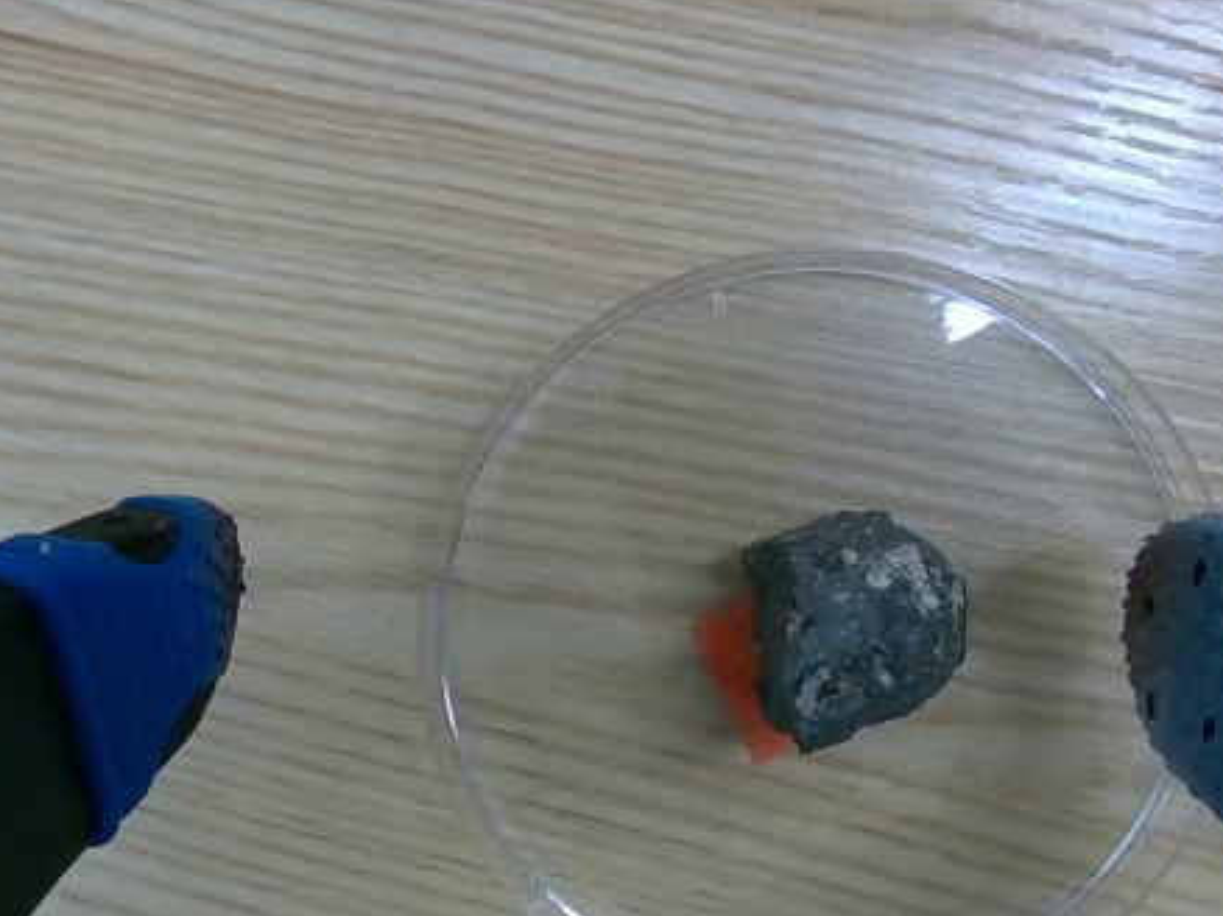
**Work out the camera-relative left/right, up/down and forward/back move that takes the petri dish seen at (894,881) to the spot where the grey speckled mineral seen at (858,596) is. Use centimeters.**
1.0 cm left, 3.6 cm up, 2.0 cm back

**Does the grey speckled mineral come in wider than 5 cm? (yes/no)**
No

